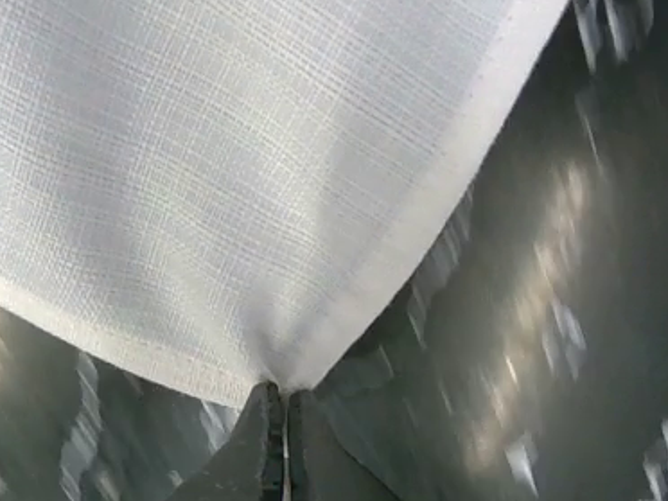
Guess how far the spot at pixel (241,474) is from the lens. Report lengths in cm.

approx. 9.3 centimeters

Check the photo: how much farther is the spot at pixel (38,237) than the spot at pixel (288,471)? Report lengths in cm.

approx. 3.5 centimeters

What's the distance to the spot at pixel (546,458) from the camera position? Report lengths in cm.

approx. 16.2 centimeters

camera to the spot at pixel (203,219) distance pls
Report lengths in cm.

approx. 13.5 centimeters

